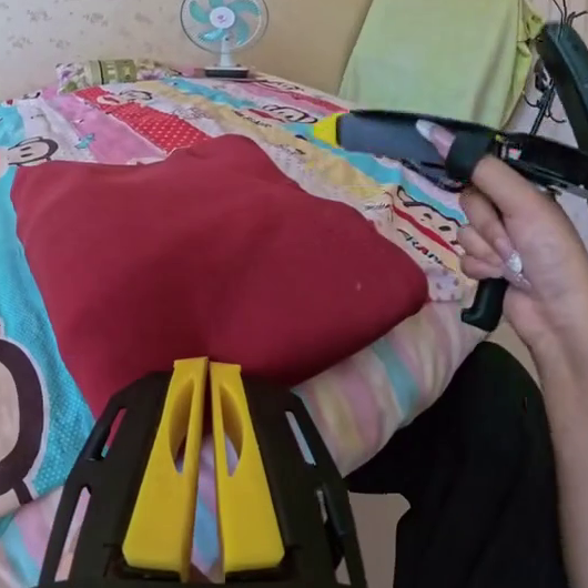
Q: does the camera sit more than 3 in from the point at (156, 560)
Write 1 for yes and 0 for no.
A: 0
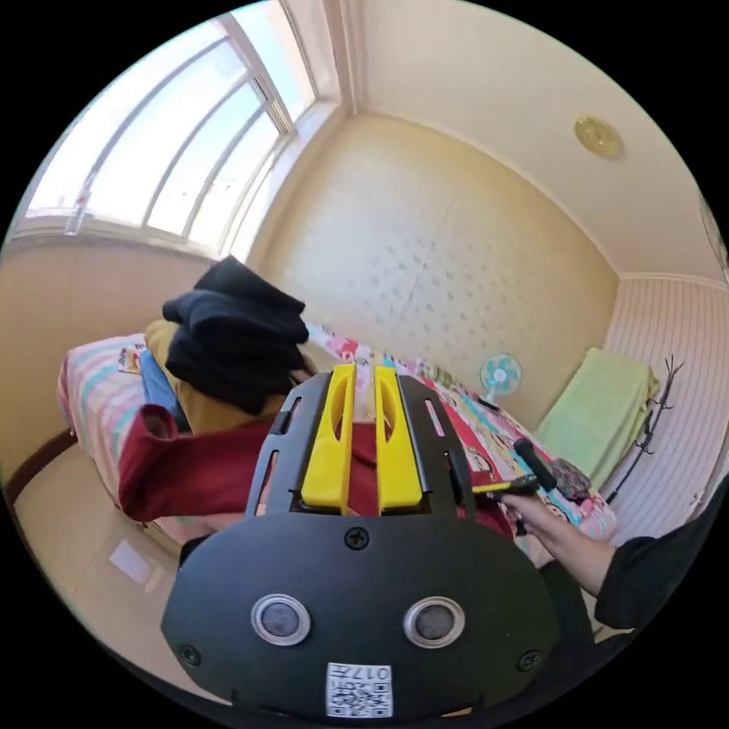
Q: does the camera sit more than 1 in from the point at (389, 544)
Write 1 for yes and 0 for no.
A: 1
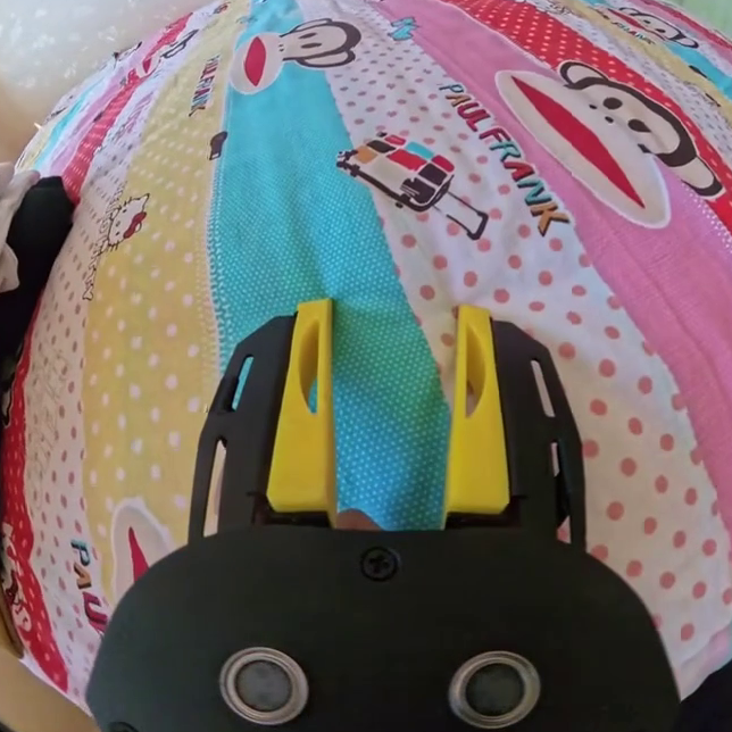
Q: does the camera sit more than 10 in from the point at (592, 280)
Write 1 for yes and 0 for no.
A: 0
